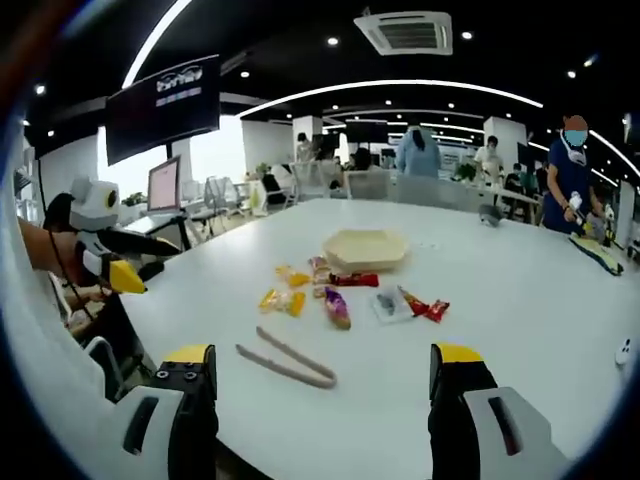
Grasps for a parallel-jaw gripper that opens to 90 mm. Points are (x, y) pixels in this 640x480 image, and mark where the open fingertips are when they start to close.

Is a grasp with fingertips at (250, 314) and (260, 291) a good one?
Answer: No

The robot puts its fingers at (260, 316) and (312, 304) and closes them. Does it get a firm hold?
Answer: No

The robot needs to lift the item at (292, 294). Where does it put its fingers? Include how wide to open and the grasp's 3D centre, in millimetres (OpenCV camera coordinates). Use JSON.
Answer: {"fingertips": [[258, 308], [307, 296]], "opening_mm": 90, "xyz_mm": [-71, 95, 355]}

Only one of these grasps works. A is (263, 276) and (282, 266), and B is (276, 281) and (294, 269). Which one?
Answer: B

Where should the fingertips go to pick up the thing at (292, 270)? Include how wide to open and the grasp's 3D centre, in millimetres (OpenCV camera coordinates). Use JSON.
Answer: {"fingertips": [[278, 287], [305, 272]], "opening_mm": 76, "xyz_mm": [-64, 64, 426]}

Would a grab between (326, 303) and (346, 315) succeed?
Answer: No

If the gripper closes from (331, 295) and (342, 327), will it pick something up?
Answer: Yes

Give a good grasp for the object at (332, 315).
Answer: [[320, 312], [352, 307]]

